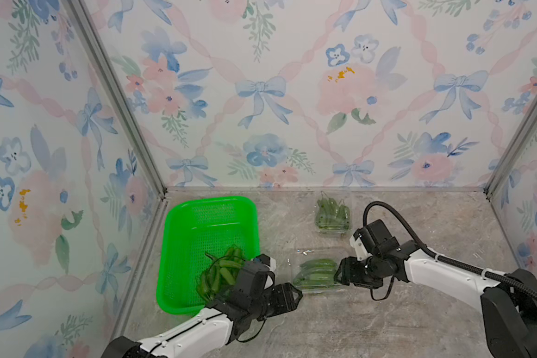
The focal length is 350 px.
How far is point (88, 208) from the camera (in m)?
0.86
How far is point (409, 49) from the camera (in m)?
0.90
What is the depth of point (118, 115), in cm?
99.0
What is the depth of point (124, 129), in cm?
102.7
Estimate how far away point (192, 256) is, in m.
1.05
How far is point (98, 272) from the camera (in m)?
0.91
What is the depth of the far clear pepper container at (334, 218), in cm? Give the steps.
Real span ≈ 12.8 cm
Opposite edges: (314, 214), (353, 222)
Span in pixels = √((353 − 314)² + (222 − 214)²) = 40 px
Distance from the camera = focal length × real span ÷ span in pixels = 350 × 12.8 ÷ 40 = 112.0 cm
